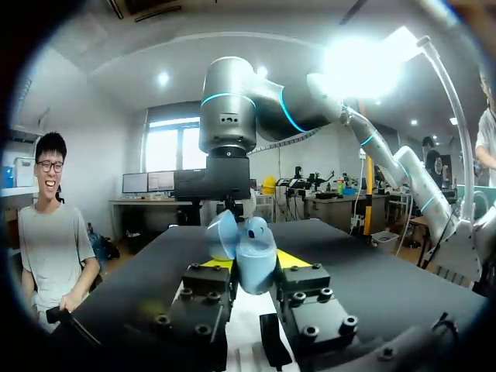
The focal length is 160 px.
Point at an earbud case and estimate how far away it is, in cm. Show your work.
Pixel: (255, 254)
Edges: (235, 255), (276, 255)
Apparent size = 276 - 235 = 41 px
Actual size ≈ 2.5 cm
Distance from the camera = focal length * actual size / apparent size = 160 * 2.5 / 41 = 9.8 cm
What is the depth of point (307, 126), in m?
0.268
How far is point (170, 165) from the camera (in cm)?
272.7
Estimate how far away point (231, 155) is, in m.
0.226
